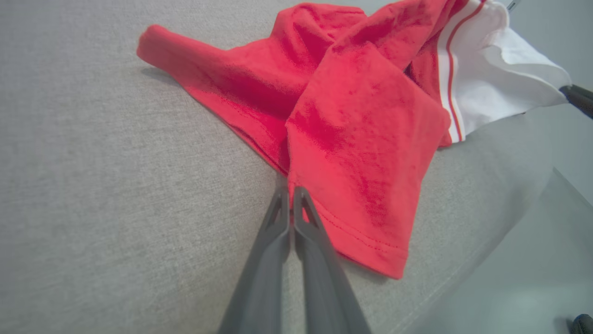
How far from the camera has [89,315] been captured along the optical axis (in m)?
0.09

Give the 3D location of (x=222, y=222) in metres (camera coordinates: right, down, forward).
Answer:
(-0.040, 0.025, 0.124)

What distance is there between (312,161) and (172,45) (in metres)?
0.11

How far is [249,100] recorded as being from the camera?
0.16 meters

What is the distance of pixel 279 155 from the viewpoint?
0.15 meters

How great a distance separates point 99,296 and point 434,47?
301 mm

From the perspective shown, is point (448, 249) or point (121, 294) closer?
point (121, 294)

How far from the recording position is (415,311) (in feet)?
0.51

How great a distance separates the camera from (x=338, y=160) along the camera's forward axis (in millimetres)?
149

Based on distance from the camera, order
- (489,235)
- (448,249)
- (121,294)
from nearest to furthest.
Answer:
(121,294), (448,249), (489,235)

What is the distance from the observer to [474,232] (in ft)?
0.70

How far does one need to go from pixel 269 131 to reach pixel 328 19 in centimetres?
13.9

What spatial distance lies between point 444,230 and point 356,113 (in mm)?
136

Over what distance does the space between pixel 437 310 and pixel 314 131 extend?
16.1cm

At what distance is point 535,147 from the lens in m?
0.37

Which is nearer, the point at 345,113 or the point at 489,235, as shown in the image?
the point at 345,113

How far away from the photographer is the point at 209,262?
11.4 cm

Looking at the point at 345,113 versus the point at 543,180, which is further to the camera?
the point at 543,180

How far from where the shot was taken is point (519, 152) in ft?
1.10

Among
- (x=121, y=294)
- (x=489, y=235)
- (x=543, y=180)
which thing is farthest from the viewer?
(x=543, y=180)

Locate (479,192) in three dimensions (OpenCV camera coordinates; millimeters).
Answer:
(200, 17, 244)

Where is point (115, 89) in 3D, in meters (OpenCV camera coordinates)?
(-0.112, -0.054, 0.138)

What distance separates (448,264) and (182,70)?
0.25 m
